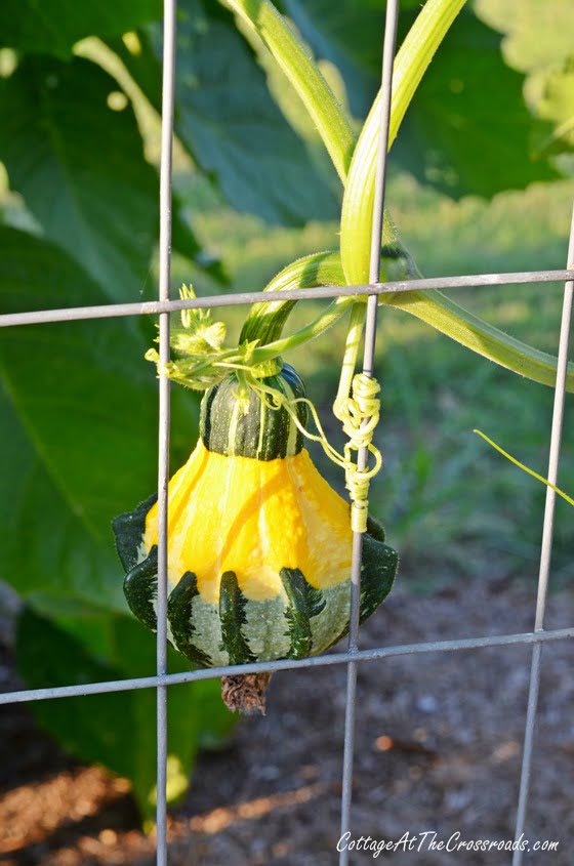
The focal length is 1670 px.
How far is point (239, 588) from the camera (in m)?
0.459
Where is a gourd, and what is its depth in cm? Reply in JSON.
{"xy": [251, 538], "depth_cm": 46.3}
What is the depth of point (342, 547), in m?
0.474
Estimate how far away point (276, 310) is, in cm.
45.3
